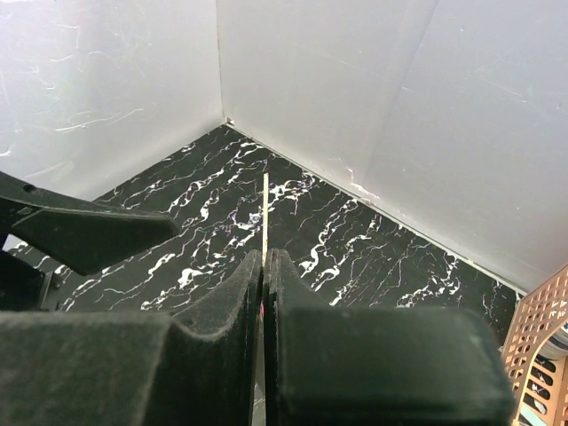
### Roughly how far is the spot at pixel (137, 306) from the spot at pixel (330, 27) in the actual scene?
0.552 m.

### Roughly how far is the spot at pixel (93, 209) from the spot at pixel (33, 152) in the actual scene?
0.474 m.

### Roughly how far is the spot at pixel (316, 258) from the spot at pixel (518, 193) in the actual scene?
0.340 m.

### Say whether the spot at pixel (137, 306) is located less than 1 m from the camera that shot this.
Yes.

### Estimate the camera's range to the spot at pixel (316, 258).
0.613 m.

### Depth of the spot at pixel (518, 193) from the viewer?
0.547 m.

